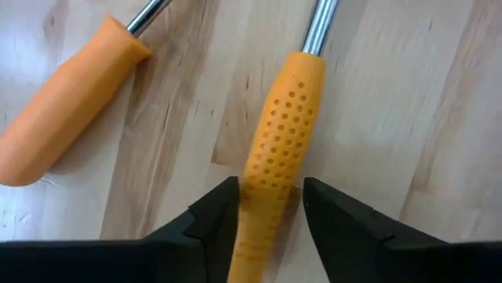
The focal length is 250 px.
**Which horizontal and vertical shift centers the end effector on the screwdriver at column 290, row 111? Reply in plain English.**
Adjust 0.005 m to the right and 0.033 m up.

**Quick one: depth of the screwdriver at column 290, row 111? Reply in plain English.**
Estimated at 0.100 m.

